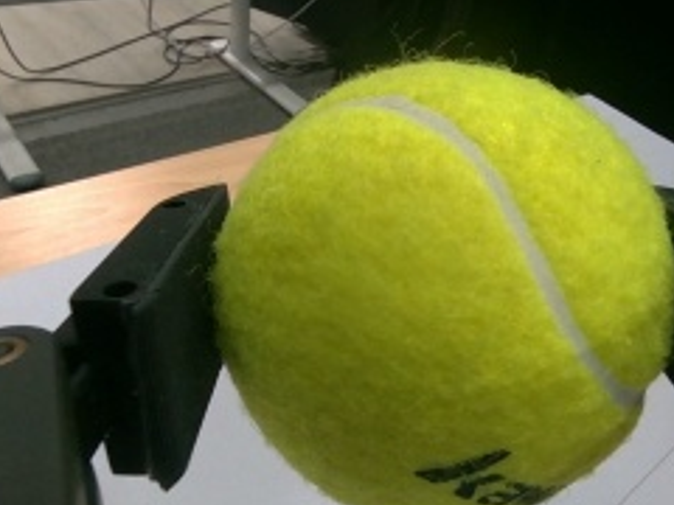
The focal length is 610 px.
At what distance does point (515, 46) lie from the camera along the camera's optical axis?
5.125 feet

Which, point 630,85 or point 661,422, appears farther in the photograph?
point 630,85

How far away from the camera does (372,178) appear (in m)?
0.075

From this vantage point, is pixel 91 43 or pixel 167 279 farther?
pixel 91 43

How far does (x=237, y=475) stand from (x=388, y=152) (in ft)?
0.781

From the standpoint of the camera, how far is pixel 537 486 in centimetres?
7.9

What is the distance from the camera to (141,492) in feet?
0.880

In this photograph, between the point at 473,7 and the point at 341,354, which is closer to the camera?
the point at 341,354

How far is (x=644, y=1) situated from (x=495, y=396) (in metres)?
1.427

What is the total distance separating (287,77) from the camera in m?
2.164

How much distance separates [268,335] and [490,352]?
1.19 inches

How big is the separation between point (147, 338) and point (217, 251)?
23mm

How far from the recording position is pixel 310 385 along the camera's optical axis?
8.0 cm

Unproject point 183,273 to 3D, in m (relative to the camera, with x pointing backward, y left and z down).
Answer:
(-0.088, 0.021, 0.003)

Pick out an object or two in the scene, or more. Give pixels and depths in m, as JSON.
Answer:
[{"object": "held ball", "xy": [447, 287], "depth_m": 0.071}]

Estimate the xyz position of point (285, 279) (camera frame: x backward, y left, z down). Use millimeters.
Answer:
(-80, 7, 4)

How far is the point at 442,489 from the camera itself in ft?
0.258

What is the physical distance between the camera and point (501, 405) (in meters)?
0.072
